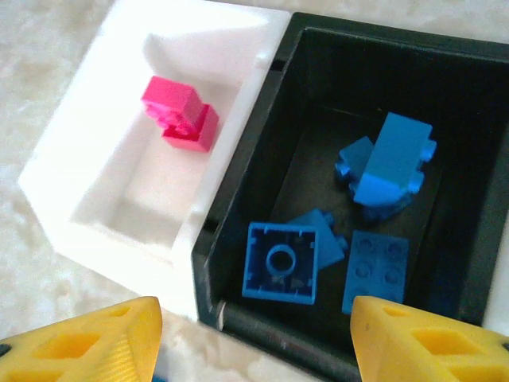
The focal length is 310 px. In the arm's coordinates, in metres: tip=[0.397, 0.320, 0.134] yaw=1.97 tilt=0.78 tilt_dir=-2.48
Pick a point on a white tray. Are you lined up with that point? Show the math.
White tray: at (104, 199)
Going straight down, the gripper lands at: (282, 305)
Error right in the picture ≈ -0.144 m
Error up in the picture ≈ 0.073 m
Picture right, in the arm's axes = (cos(yaw), sin(yaw)) = (cos(1.97), sin(1.97)) = (-0.389, 0.921)
Picture up, in the arm's axes = (-sin(yaw), cos(yaw)) = (-0.921, -0.389)
Move = error right × picture right + error up × picture up = -0.144 × (-0.389, 0.921) + 0.073 × (-0.921, -0.389) = (-0.011, -0.161) m
Goal = tip + move = (0.397, 0.320) + (-0.011, -0.161) = (0.386, 0.159) m
Distance to move = √((-0.011)² + (-0.161)²) = 0.161 m
Lined up (within 0.02 m)? 0.161 ≥ 0.02, so no
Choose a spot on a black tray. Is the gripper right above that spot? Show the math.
Black tray: at (469, 96)
Going straight down, the gripper lands at: (282, 305)
Error right in the picture ≈ 0.095 m
Error up in the picture ≈ 0.099 m
Picture right, in the arm's axes = (cos(yaw), sin(yaw)) = (cos(1.97), sin(1.97)) = (-0.389, 0.921)
Picture up, in the arm's axes = (-sin(yaw), cos(yaw)) = (-0.921, -0.389)
Move = error right × picture right + error up × picture up = 0.095 × (-0.389, 0.921) + 0.099 × (-0.921, -0.389) = (-0.128, 0.049) m
Goal = tip + move = (0.397, 0.320) + (-0.128, 0.049) = (0.269, 0.369) m
Distance to move = √((-0.128)² + 0.049²) = 0.137 m
Lined up (within 0.02 m)? 0.137 ≥ 0.02, so no
